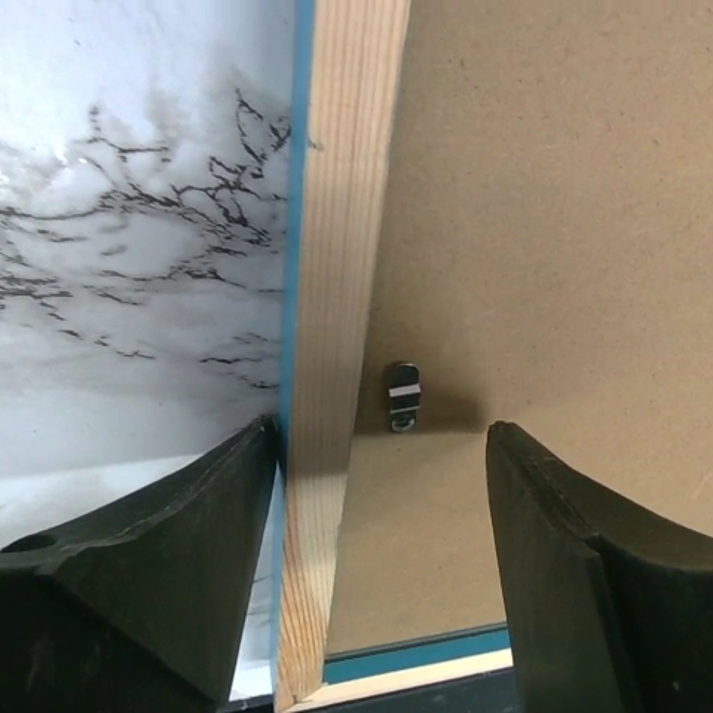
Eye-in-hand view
Okay so which is closer to the fingers, the brown backing board at [629, 268] or the blue strip at [421, 654]? brown backing board
